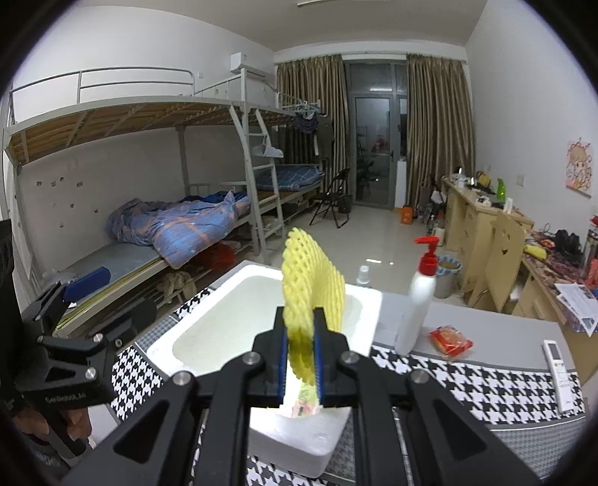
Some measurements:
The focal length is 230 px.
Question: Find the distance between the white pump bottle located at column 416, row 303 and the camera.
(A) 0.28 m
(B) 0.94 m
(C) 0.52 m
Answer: (A) 0.28 m

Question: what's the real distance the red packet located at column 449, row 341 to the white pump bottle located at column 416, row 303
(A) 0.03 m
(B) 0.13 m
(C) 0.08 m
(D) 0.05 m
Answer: (B) 0.13 m

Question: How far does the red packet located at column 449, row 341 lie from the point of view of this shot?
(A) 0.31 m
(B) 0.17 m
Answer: (A) 0.31 m

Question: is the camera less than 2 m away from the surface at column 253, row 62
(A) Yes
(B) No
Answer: (B) No

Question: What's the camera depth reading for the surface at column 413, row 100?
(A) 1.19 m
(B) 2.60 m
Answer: (B) 2.60 m

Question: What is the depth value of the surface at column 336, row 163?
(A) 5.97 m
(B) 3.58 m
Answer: (B) 3.58 m

